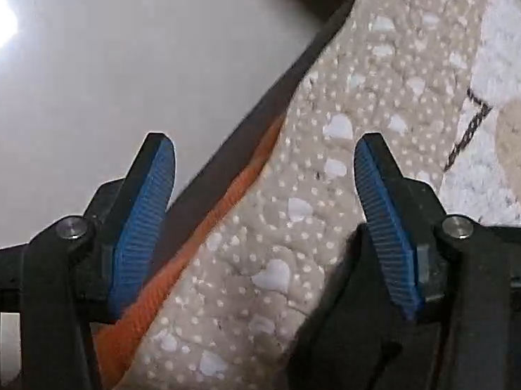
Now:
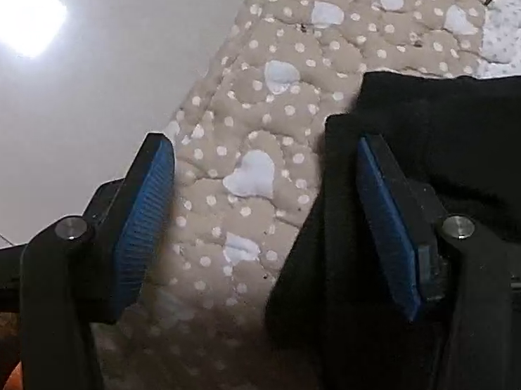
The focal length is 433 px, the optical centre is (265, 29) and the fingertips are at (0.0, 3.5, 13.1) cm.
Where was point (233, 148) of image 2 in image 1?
[261, 256]
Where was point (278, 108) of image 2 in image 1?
[296, 232]
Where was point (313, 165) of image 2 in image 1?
[317, 274]
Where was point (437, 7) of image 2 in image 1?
[411, 171]
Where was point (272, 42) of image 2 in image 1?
[294, 184]
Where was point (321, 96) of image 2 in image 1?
[326, 227]
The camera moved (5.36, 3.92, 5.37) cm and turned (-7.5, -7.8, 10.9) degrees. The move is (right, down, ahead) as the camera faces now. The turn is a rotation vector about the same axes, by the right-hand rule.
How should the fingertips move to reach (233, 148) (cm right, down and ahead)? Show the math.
In image 1: (261, 256)
Lens distortion: large, but it mostly cancels out here
Corrected for the turn = (261, 256) rotated by (7.5, 7.8, -10.9) degrees = (355, 182)
Shift in x = 355 - 233 = 122 px
Pixels from centre = 355 - 265 = 90 px
Depth = (focal length * move right - pixels from centre * move ahead) / shift = (433 * 5.36 - 90 * 5.37) / 122 = (2320.88 - 483.3) / 122 = 1837.58 / 122 = 15.1 cm
Right of the camera: about -1.2 cm
Down from the camera: about 4.3 cm
Offset = (right, down, depth) - fingertips = (-1.2, 4.3, 15.1) - (0.0, 3.5, 13.1) = (-1.2, 0.8, 2.0) cm
Between the fingers? no
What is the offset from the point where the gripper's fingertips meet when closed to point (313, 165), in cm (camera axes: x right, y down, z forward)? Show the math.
In image 1: (317, 274)
Lens distortion: too large to triangulate
Depth by eye: about 13.6 cm
Right of the camera: about 1.6 cm
Down from the camera: about 4.4 cm
Offset = (right, down, depth) - fingertips = (1.6, 4.4, 13.6) - (0.0, 3.5, 13.1) = (1.6, 0.9, 0.5) cm
Between the fingers? maybe
